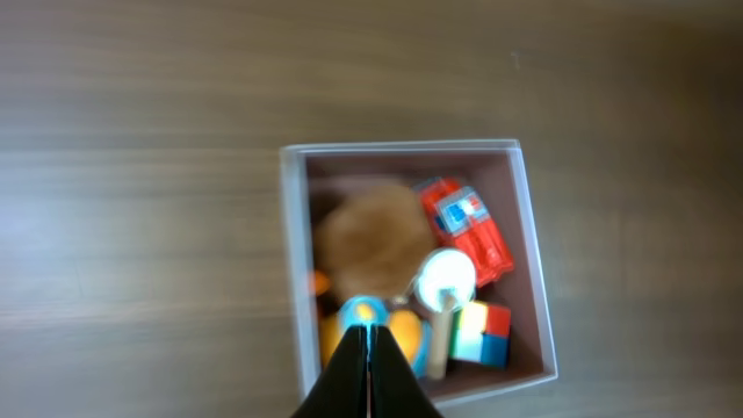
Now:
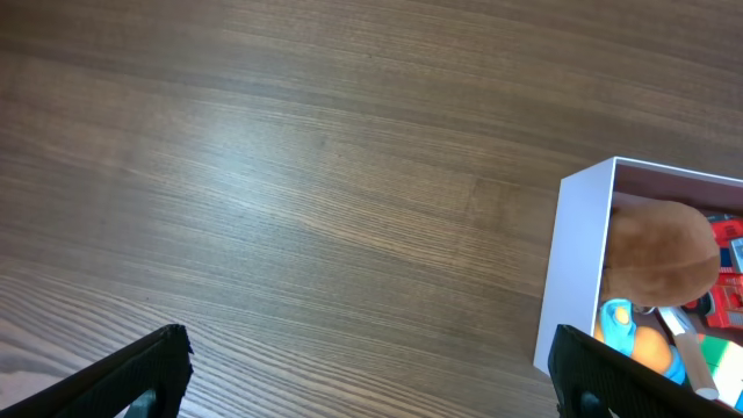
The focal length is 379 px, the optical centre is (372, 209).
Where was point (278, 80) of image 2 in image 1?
out of view
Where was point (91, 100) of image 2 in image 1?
out of view
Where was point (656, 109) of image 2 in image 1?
[365, 83]
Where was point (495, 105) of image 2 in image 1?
[186, 109]
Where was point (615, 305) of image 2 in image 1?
[354, 304]
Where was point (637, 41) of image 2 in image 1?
[332, 15]
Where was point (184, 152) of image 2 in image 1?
out of view
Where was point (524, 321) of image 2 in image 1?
[279, 349]
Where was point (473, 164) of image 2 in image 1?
[173, 186]
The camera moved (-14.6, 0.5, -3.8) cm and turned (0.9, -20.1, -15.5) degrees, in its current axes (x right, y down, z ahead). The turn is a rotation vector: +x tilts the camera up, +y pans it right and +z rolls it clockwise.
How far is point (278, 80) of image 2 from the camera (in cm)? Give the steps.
Match in image 1: out of view, so can't triangulate
Depth by eye ≈ 41.7 cm
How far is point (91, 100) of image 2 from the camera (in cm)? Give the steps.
Match in image 1: out of view, so can't triangulate
Depth by eye ≈ 41.9 cm
